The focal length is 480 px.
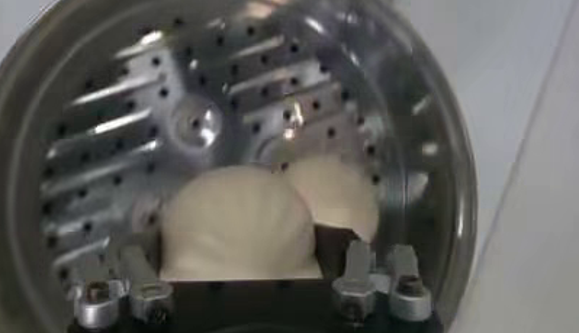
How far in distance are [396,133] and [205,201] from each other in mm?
161

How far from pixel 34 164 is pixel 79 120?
4.0cm

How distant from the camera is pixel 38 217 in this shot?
11.72 inches

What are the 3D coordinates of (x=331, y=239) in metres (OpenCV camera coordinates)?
(0.018, 0.033, 0.226)

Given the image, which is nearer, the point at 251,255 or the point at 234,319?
the point at 234,319

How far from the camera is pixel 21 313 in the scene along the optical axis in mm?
271

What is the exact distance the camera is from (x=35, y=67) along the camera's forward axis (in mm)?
265

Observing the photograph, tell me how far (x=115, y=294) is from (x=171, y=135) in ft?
0.623

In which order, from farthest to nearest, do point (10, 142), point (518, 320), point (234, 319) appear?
point (518, 320) > point (10, 142) > point (234, 319)

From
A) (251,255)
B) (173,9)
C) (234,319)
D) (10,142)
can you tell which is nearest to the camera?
(234,319)

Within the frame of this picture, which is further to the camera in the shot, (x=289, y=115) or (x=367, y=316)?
(x=289, y=115)

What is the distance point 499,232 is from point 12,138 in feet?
1.674

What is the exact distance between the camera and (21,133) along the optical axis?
27.6 cm

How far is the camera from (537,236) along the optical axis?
584 mm

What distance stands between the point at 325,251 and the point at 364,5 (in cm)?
16.1

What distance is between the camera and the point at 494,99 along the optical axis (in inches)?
22.92

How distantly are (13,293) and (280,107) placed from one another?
0.207m

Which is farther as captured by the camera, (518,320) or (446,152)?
(518,320)

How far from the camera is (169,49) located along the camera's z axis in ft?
1.036

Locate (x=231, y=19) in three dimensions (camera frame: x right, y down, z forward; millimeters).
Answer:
(-40, -101, 320)

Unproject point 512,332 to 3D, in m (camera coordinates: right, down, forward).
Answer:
(0.242, 0.181, 0.569)

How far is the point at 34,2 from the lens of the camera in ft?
1.433

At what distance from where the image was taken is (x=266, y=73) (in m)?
0.333
